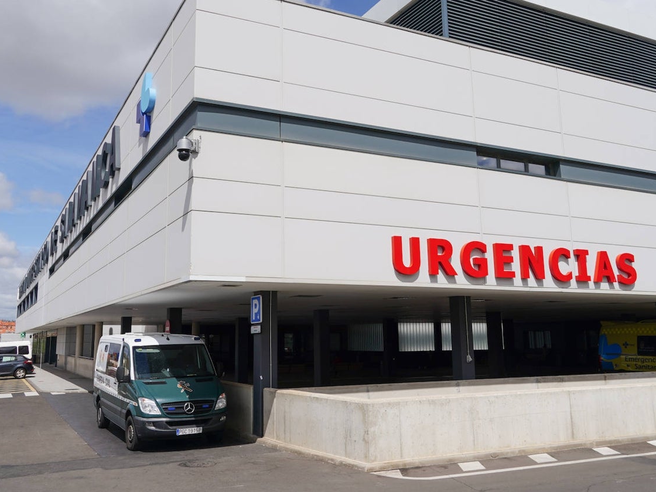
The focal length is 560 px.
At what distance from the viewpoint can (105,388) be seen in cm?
1472

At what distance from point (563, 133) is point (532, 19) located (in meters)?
6.99

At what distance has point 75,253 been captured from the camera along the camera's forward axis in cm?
2865

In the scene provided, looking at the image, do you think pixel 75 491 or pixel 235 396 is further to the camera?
pixel 235 396

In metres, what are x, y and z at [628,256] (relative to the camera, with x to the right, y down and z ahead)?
(9.35, 0.34, 17.40)

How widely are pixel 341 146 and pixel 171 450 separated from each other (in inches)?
315

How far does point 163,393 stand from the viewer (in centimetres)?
1207

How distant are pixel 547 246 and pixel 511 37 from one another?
922 cm

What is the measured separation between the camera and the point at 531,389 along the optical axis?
16578 mm

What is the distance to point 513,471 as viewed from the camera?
9.48 meters

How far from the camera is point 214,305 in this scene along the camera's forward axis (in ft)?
64.4

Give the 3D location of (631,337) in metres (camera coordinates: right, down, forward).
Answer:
(15.11, 4.54, 27.87)

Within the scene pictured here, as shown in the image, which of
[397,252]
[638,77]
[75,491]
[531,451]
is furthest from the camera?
[638,77]

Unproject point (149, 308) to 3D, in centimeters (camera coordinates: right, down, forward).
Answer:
(-662, 232, 2086)

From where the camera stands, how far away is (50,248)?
42.0 metres

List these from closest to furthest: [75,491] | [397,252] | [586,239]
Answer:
[75,491] < [397,252] < [586,239]

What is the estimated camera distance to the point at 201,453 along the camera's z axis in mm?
11678

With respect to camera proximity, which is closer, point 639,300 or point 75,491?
point 75,491

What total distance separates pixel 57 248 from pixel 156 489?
33259mm

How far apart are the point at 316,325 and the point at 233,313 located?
16.3 ft

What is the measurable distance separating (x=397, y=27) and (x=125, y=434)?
12.2m

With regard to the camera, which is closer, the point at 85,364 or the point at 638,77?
the point at 638,77

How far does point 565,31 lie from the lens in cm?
2256
